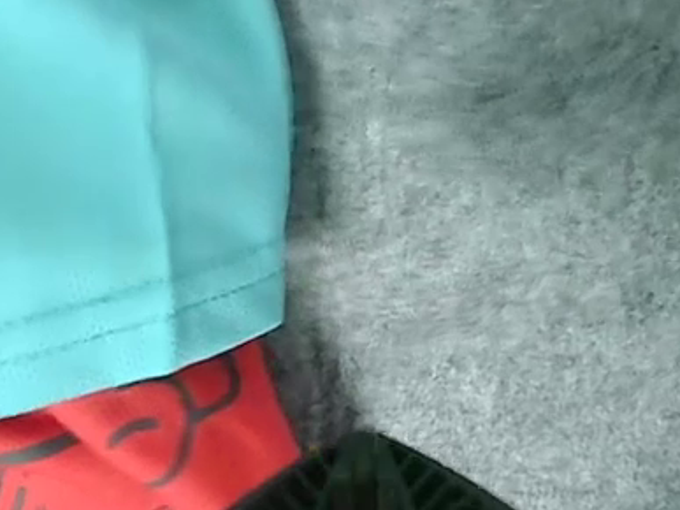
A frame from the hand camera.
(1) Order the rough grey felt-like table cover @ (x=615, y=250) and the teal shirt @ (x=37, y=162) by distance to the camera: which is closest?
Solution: the teal shirt
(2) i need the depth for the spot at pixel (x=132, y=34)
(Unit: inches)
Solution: 6.0 in
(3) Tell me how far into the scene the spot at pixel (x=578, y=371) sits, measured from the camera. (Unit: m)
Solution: 0.208 m
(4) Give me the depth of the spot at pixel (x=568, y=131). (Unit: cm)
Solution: 19.4 cm
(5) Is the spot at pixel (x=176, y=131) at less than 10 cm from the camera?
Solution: no
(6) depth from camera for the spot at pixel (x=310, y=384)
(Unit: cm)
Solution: 21.8 cm
